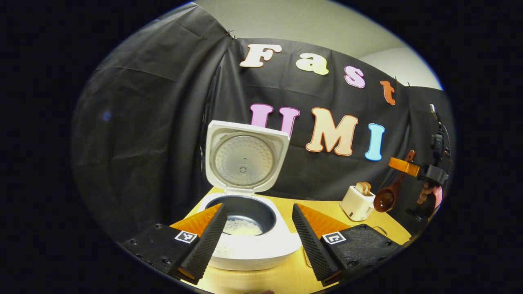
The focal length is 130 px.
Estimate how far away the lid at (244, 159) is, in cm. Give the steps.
Real span ≈ 22.3 cm
Edge pixels: (205, 154), (282, 164)
Apparent span = √((282 - 205)² + (164 - 154)²) = 78 px
Depth = focal length · real span / apparent span = 130 · 22.3 / 78 = 37.2 cm
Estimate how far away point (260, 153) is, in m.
0.364
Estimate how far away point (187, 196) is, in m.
0.680
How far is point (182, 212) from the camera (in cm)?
63.4
